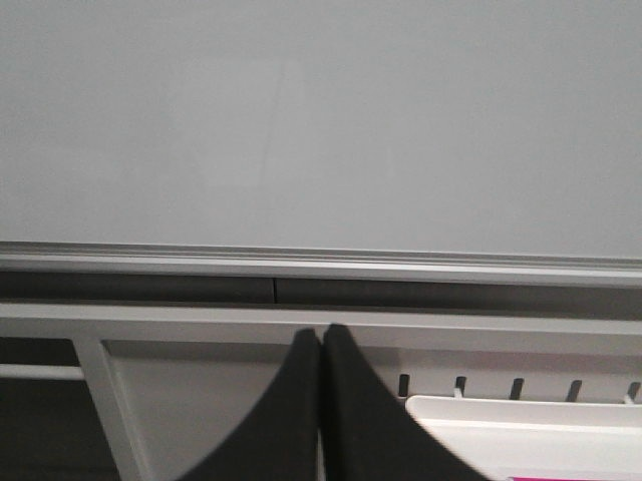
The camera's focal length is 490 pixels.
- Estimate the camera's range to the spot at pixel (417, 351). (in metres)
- 0.356 m
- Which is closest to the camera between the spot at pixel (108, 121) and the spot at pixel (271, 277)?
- the spot at pixel (108, 121)
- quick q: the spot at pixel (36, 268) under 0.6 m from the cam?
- yes
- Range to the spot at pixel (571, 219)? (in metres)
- 0.293 m
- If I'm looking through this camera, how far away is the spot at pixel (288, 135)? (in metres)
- 0.273 m
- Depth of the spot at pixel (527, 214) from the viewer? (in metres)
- 0.292 m
